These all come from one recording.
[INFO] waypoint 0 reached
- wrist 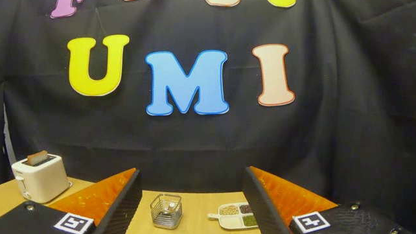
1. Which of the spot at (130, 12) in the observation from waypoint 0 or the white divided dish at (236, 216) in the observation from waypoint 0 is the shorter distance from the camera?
white divided dish at (236, 216) in the observation from waypoint 0
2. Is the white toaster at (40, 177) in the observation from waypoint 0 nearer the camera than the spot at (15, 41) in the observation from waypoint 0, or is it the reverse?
white toaster at (40, 177) in the observation from waypoint 0
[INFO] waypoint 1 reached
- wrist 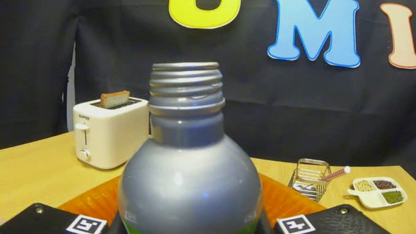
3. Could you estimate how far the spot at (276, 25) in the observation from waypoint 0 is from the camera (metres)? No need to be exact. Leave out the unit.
0.80
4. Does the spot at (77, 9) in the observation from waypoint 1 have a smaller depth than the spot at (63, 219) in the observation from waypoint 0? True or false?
false
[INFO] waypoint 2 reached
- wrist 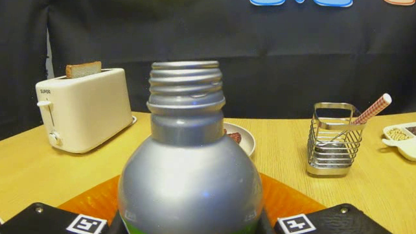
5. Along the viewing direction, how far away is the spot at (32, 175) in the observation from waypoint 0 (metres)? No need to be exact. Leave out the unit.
0.48
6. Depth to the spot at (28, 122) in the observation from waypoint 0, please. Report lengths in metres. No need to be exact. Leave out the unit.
0.80
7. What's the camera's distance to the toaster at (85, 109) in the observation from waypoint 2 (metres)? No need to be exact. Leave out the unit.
0.36
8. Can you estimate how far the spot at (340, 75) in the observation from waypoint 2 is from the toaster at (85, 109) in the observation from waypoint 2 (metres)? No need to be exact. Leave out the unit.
0.64
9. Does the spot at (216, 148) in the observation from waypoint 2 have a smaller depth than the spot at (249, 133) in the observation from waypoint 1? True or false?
true
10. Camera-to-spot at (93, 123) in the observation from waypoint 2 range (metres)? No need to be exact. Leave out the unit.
0.38
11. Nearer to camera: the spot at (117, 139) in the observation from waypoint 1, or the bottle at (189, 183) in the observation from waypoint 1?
bottle at (189, 183) in the observation from waypoint 1
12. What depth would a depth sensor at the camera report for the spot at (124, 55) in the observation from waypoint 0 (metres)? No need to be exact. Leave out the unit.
0.79
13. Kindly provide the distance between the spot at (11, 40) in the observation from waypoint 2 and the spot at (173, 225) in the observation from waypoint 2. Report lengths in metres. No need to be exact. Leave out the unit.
1.00
